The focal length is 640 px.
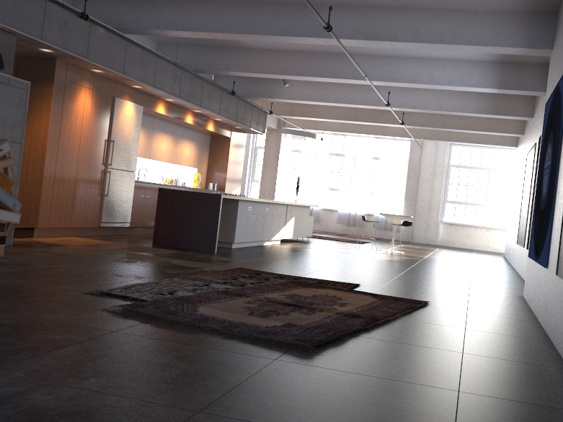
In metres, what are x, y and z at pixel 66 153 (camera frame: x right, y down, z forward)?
(-3.35, -0.90, 10.26)

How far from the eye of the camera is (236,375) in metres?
3.48

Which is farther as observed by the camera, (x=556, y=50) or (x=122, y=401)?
(x=556, y=50)

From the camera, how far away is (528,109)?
14.1 meters

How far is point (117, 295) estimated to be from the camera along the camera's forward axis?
5606 mm

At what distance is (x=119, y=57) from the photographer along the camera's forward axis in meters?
10.4

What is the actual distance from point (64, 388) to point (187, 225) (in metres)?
7.79

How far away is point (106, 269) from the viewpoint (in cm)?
717

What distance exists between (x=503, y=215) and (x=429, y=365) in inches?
773

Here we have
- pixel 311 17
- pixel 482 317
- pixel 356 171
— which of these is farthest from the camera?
pixel 356 171

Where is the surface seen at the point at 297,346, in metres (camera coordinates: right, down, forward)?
(0.11, 0.92, 4.34)

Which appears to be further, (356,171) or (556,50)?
(356,171)

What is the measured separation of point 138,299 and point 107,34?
5959 millimetres

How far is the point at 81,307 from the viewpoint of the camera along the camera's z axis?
16.1 feet

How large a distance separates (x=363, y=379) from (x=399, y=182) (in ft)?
66.0

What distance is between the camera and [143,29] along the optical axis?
10481mm

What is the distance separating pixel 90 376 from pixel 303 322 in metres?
2.12

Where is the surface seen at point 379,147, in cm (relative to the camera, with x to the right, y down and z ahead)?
(367, -236, 2368)

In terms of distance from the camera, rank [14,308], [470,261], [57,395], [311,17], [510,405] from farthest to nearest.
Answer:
[470,261] > [311,17] > [14,308] > [510,405] > [57,395]

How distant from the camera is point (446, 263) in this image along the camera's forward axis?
1376 centimetres

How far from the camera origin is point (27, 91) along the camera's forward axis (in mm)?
8560

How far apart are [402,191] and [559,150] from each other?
1692 cm
